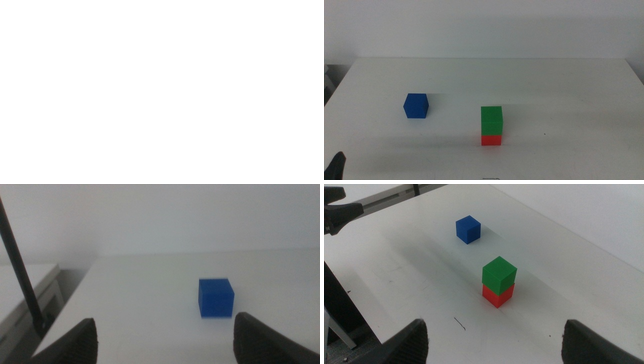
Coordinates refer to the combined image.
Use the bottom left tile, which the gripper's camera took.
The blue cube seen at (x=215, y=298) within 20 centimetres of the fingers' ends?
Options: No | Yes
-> No
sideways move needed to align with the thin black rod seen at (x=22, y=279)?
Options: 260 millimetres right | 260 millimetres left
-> 260 millimetres left
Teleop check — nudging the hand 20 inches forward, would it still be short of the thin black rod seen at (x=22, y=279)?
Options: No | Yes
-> No
